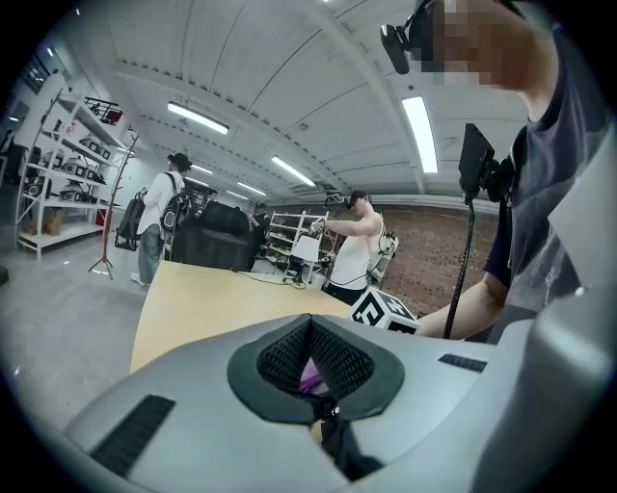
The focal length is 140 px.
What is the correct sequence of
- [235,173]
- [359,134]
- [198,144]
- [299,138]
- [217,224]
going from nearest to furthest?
[217,224] < [359,134] < [299,138] < [198,144] < [235,173]

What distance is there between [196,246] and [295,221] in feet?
13.413

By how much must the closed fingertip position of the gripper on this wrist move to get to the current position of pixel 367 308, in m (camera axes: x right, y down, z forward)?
(0.077, 0.038, 0.082)

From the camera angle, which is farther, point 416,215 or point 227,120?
point 416,215

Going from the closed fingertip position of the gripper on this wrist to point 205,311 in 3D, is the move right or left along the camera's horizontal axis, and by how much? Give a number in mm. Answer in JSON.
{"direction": "left", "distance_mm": 347}

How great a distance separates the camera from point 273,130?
7.467 ft

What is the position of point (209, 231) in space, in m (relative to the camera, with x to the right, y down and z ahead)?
(-0.628, -0.087, 0.817)

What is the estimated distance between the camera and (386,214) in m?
3.223

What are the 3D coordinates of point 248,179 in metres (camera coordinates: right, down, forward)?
(-2.299, -2.503, 5.024)

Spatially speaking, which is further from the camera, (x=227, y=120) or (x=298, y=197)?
(x=298, y=197)

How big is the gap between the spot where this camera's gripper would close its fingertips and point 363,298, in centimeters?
13.3

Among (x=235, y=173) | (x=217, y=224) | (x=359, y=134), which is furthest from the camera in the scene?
(x=235, y=173)

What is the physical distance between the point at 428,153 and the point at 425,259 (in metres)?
1.982

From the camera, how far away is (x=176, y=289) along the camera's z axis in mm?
429

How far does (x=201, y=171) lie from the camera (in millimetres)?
4485

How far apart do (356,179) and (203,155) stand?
15.750 feet

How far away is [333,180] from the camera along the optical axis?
11.525ft

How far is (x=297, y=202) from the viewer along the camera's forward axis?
17.146ft

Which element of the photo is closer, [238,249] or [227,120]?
[238,249]

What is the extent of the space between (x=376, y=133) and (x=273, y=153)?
2.424 m

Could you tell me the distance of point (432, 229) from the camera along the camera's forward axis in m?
2.440

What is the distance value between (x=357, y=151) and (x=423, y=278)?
275.6 cm

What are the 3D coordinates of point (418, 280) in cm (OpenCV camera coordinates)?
(216.6, 70.0, 243.0)

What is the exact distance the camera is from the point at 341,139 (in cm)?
217.4

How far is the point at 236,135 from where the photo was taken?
263.3cm

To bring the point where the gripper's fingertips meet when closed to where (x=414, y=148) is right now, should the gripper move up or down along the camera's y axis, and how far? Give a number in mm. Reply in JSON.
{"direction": "up", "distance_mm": 1433}

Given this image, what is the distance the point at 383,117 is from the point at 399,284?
2.946 meters
